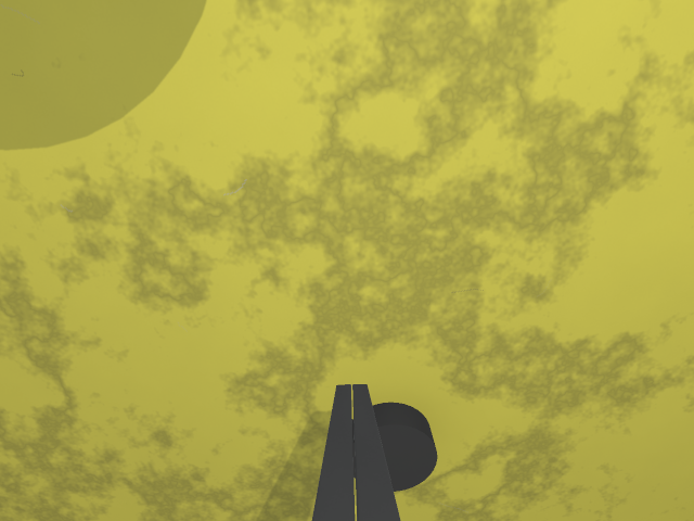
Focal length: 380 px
For the spot at (x=540, y=472) versus the cap near (x=405, y=444), closer to the camera is the cap near (x=405, y=444).
For the spot at (x=213, y=248) versus the spot at (x=675, y=376), closer to the camera is the spot at (x=213, y=248).
For the spot at (x=141, y=333) versus the spot at (x=381, y=26), closer to the camera is the spot at (x=381, y=26).
For the spot at (x=185, y=52) versus the spot at (x=159, y=304), closer to the camera is the spot at (x=185, y=52).
